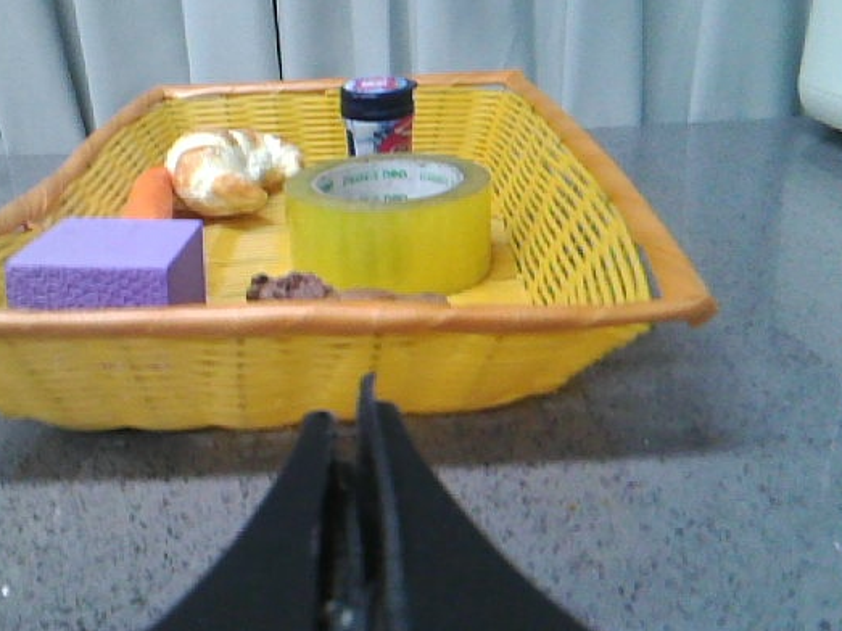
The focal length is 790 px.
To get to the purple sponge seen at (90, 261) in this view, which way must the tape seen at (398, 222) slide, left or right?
left
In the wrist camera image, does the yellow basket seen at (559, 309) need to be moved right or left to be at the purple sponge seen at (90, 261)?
left
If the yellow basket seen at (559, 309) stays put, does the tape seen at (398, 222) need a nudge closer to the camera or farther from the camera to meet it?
closer
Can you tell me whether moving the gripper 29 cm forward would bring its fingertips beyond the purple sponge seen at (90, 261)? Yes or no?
yes
